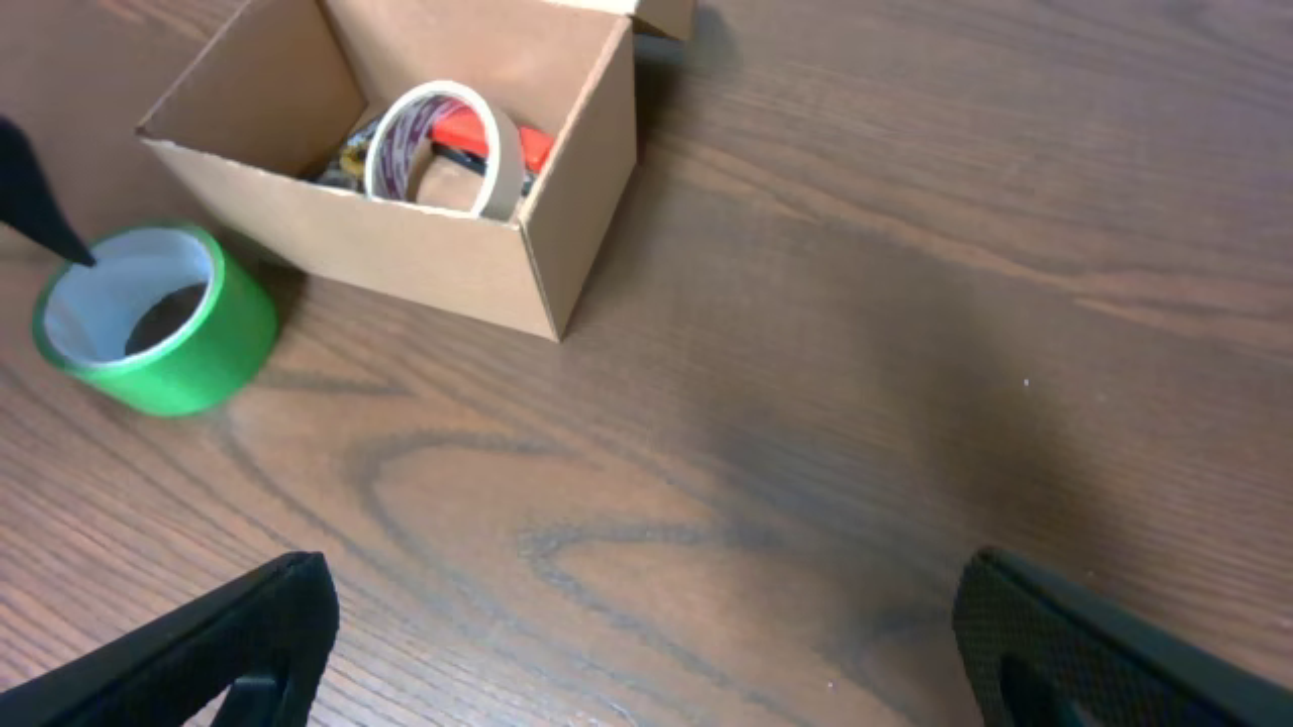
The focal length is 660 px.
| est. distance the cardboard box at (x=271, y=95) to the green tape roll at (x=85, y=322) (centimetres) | 15.0 |
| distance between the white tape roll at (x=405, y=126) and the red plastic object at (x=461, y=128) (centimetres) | 3.0 |
